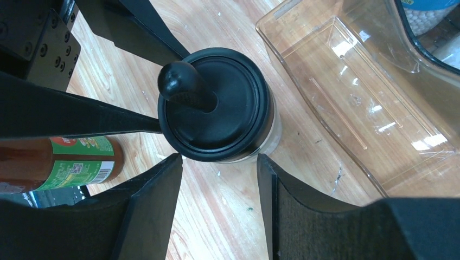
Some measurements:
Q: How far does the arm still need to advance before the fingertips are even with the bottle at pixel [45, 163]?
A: 1.1 centimetres
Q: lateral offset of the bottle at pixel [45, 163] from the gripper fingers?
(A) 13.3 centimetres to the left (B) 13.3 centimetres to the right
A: (A)
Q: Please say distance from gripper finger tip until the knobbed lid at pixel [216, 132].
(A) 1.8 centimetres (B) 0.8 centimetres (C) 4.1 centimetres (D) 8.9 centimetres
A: (C)
